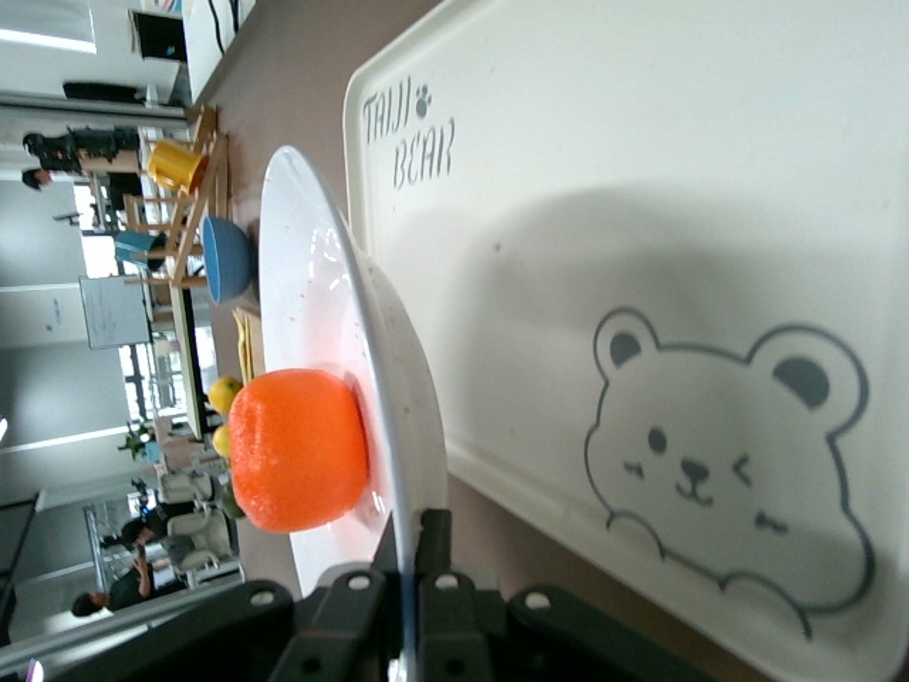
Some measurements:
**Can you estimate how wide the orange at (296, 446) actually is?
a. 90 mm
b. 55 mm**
b

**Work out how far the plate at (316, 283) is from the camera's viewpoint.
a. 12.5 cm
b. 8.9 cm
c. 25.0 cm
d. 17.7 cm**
c

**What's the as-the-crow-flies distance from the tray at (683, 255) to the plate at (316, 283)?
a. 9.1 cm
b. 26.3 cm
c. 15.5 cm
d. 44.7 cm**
c

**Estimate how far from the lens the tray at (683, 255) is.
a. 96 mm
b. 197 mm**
b

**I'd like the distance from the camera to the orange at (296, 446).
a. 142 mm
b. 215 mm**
b

